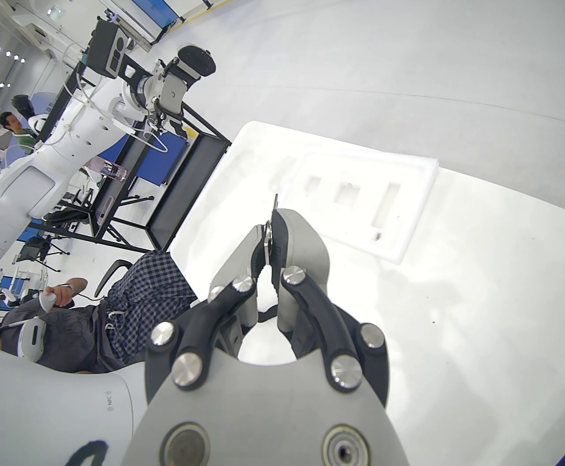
Relative to the camera, pixel (447, 39) sits at a depth of 108.9 cm.
By my estimate, pixel (138, 296) is 82.5 cm from the camera.
When pixel (109, 437) and pixel (107, 331) are compared by camera distance, the farther is pixel (107, 331).
A string stretched from pixel (109, 437) to pixel (138, 296) would measure 58.4 cm.
The picture puts pixel (143, 29) at a depth of 396.0 cm.
From where the picture was taken, pixel (487, 323) is about 30.2 cm away.
